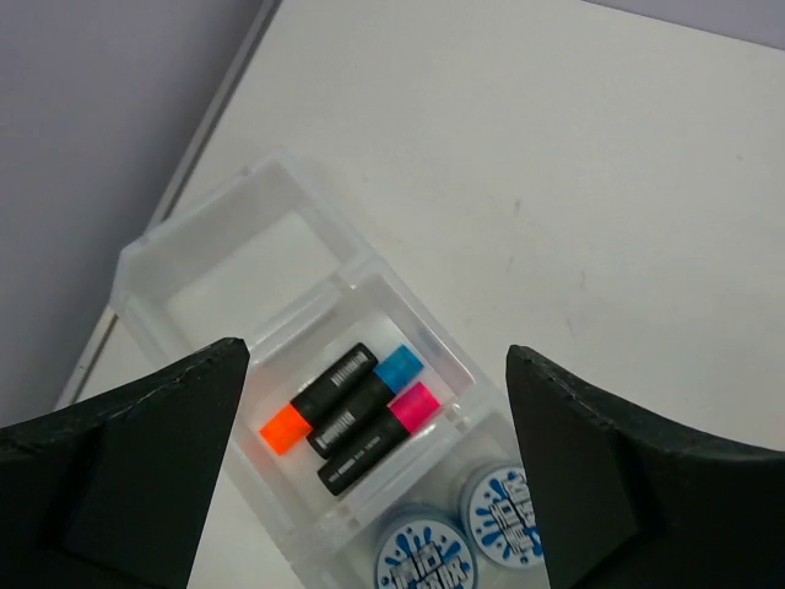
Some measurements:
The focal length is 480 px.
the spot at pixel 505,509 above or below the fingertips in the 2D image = below
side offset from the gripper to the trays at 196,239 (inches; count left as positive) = +6
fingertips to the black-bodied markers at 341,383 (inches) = 9
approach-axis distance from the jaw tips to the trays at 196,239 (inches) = 7
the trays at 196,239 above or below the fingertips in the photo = above
